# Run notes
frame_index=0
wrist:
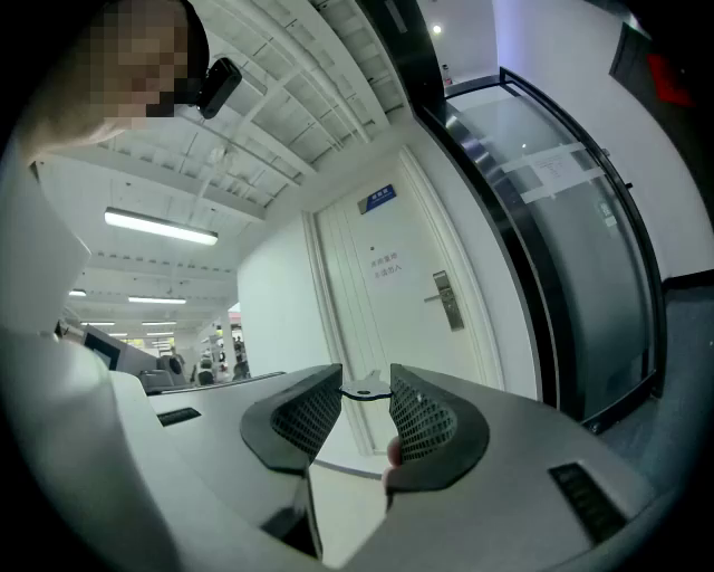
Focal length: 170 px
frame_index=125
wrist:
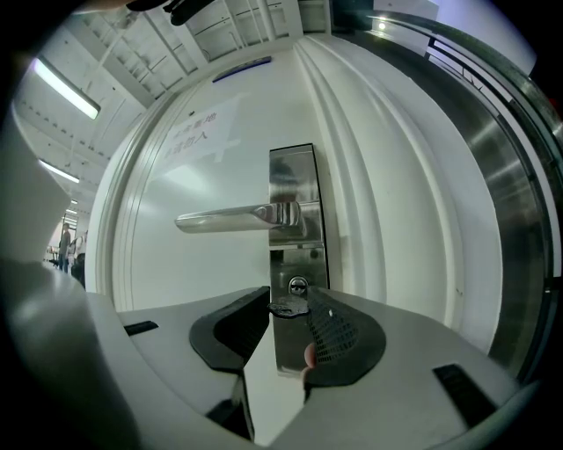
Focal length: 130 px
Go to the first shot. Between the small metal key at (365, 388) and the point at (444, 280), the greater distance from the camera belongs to the point at (444, 280).
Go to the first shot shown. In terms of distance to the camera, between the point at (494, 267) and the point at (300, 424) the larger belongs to the point at (494, 267).
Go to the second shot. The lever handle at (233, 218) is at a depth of 11 centimeters.
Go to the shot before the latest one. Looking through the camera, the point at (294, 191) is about 165 centimeters away.
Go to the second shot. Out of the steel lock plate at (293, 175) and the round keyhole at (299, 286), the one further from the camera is the steel lock plate.
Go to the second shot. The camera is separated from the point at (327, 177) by 16 centimeters.
